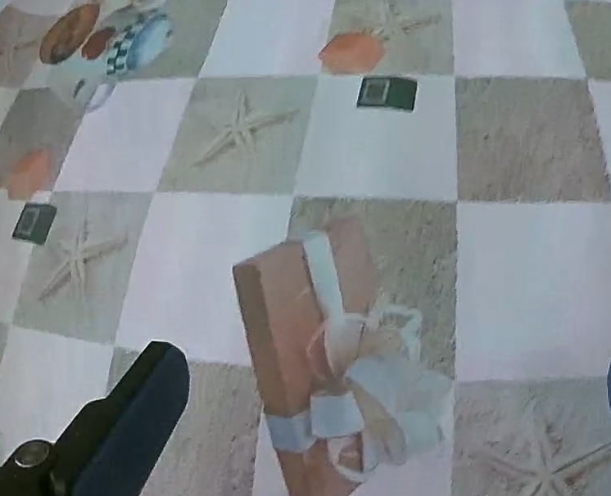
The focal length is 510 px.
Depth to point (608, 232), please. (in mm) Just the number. 161
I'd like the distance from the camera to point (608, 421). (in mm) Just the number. 134
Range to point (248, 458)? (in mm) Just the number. 155
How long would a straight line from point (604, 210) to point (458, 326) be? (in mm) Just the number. 73
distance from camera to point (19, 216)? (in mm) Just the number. 221
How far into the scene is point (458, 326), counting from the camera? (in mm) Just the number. 160
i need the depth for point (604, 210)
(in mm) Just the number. 165
